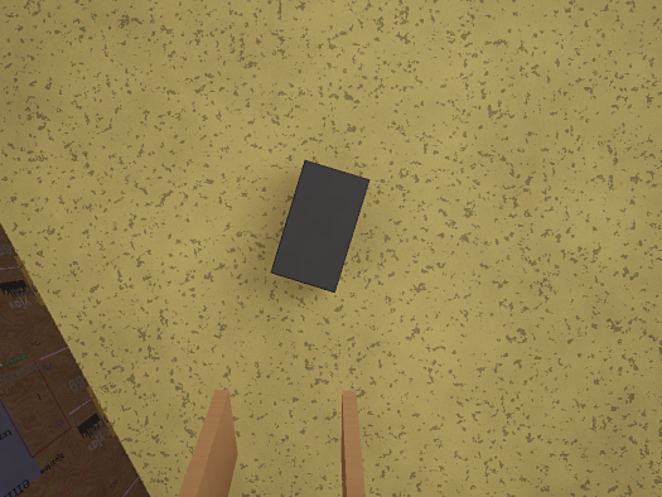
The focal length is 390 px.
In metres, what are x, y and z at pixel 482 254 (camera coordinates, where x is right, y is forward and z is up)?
(0.081, 0.211, -0.003)

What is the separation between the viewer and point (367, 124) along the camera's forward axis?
0.683ft

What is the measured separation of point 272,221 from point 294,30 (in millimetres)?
102

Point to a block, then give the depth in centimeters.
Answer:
(319, 226), 18.8 centimeters

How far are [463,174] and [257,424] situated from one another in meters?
0.176

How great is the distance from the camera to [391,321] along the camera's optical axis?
0.697 feet

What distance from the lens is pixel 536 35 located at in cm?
20.6

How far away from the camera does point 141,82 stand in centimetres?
20.7

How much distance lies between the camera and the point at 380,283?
0.694 feet

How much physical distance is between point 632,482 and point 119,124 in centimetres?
33.8

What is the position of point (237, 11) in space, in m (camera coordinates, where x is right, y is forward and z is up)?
(-0.050, 0.206, 0.127)

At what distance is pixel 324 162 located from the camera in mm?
209

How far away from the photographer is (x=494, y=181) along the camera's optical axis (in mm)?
209

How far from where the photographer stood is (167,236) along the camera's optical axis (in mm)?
211

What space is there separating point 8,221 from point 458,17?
0.268m
